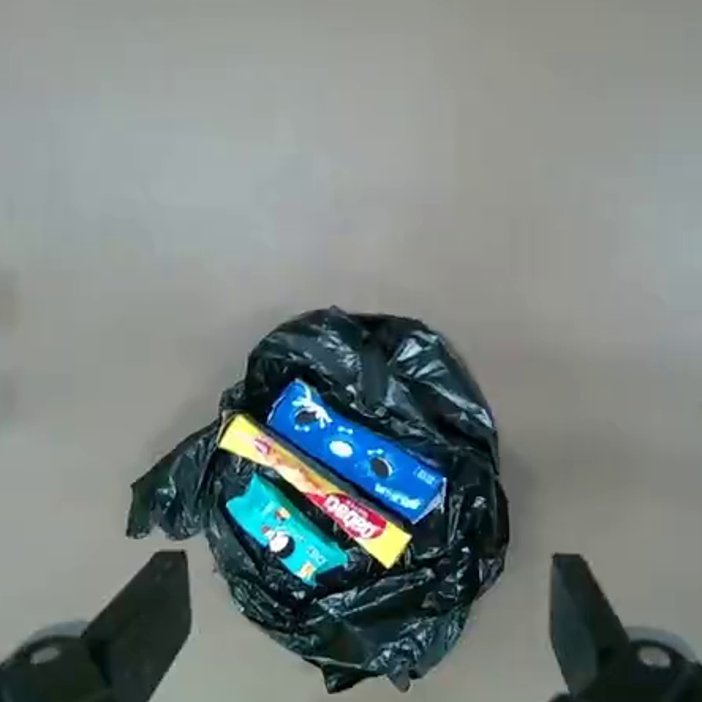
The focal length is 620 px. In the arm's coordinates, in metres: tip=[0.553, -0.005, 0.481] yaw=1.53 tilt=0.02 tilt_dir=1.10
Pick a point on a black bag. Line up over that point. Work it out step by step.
Black bag: pixel (348, 516)
Where the gripper would land: (398, 356)
Gap right in the image ≈ -0.046 m
Gap up in the image ≈ -0.143 m
Image right, in the arm's axes = (cos(yaw), sin(yaw)) = (cos(1.53), sin(1.53)) = (0.041, 0.999)
Image up, in the arm's axes = (-sin(yaw), cos(yaw)) = (-0.999, 0.041)
Move = gap right × image right + gap up × image up = -0.046 × (0.041, 0.999) + (-0.143) × (-0.999, 0.041) = (0.141, -0.052) m
Target = tip + move = (0.553, -0.005) + (0.141, -0.052) = (0.694, -0.057) m
Distance to move = √(0.141² + (-0.052)²) = 0.150 m
Lined up before moving (within 0.02 m)? 0.150 ≥ 0.02, so no
